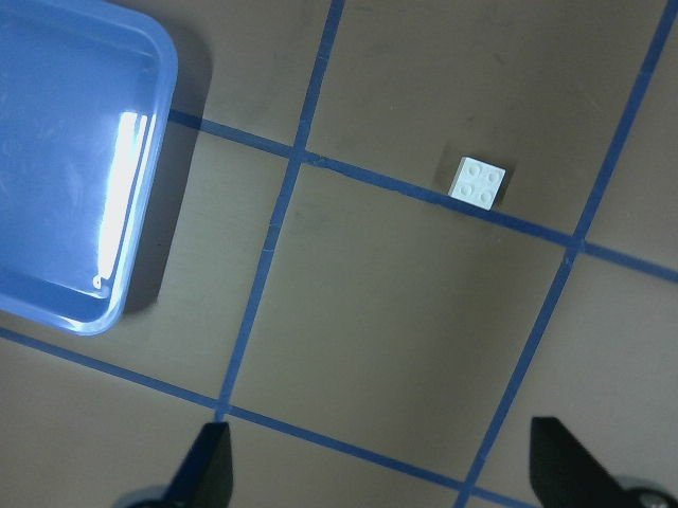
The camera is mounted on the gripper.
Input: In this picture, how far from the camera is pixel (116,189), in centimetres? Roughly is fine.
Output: 42 cm
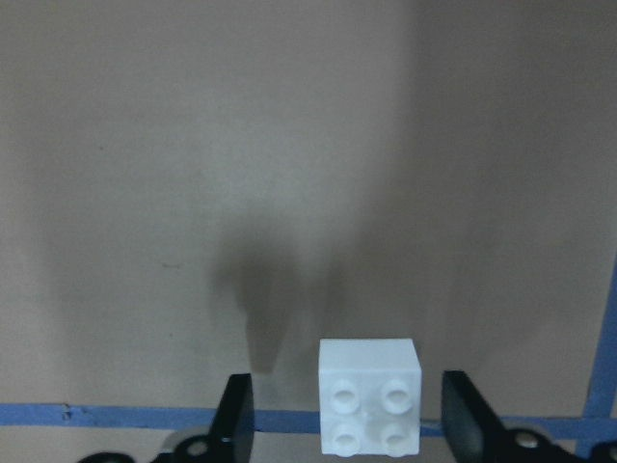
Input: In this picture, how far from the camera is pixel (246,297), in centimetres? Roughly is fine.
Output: 15 cm
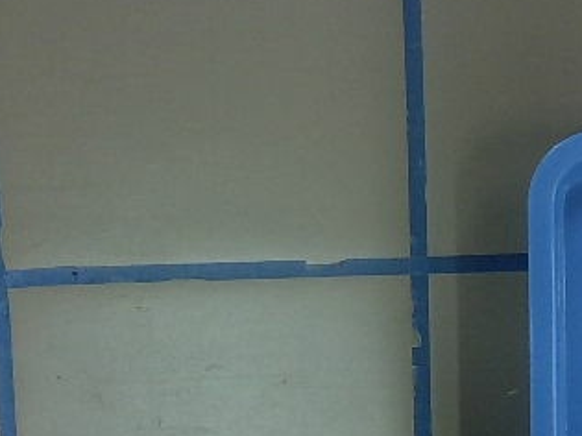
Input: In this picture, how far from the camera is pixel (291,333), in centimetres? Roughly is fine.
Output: 49 cm
